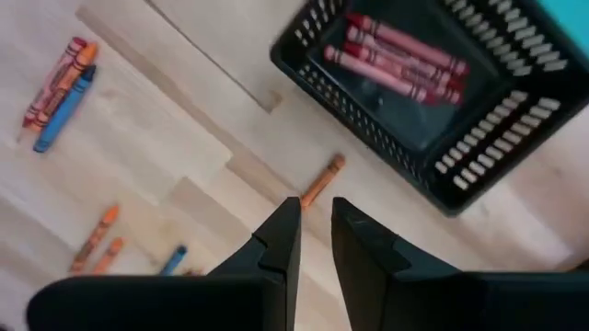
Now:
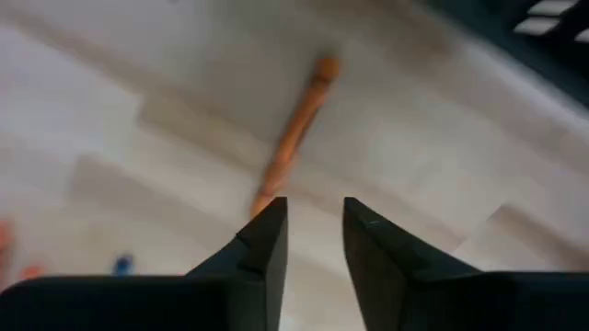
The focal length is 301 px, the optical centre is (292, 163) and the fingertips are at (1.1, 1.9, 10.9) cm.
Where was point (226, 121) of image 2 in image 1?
[277, 178]
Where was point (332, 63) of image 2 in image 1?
[342, 159]
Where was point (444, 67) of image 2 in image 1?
[398, 180]
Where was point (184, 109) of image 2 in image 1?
[254, 165]
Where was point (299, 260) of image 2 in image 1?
[310, 283]
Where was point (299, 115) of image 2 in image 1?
[318, 183]
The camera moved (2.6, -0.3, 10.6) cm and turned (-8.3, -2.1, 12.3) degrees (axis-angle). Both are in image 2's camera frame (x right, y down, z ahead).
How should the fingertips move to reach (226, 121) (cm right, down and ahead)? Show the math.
Same point in image 1: (277, 178)
Lens distortion: small
Without the rotation = (277, 178) rotated by (8.3, 2.1, -12.3) degrees = (287, 136)
Parallax in x = 287 - 226 = 61 px
Pixels from centre = 287 - 292 = -5 px
Depth = (focal length * move right - pixels from centre * move ahead) / parallax = (301 * 2.6 - (-5) * 10.6) / 61 = (782.6 - (-53)) / 61 = 835.6 / 61 = 13.7 cm
Right of the camera = (x - centre x) * depth / focal length = (226 - 292) * 13.7 / 301 = -3.0 cm
Down from the camera = (y - centre y) * depth / focal length = (121 - 163) * 13.7 / 301 = -1.9 cm
Offset = (right, down, depth) - fingertips = (-3.0, -1.9, 13.7) - (1.1, 1.9, 10.9) = (-4.1, -3.8, 2.8) cm
Between the fingers? no
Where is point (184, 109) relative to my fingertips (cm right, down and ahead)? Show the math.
Same point in image 1: (254, 165)
Lens distortion: small
Without the rotation = (254, 165) rotated by (8.3, 2.1, -12.3) degrees = (261, 128)
Parallax in x = 261 - 184 = 77 px
Pixels from centre = 261 - 292 = -31 px
Depth = (focal length * move right - pixels from centre * move ahead) / parallax = (301 * 2.6 - (-31) * 10.6) / 77 = (782.6 - (-328.6)) / 77 = 1111.2 / 77 = 14.4 cm
Right of the camera = (x - centre x) * depth / focal length = (184 - 292) * 14.4 / 301 = -5.2 cm
Down from the camera = (y - centre y) * depth / focal length = (109 - 163) * 14.4 / 301 = -2.6 cm
Offset = (right, down, depth) - fingertips = (-5.2, -2.6, 14.4) - (1.1, 1.9, 10.9) = (-6.3, -4.5, 3.5) cm
Between the fingers? no
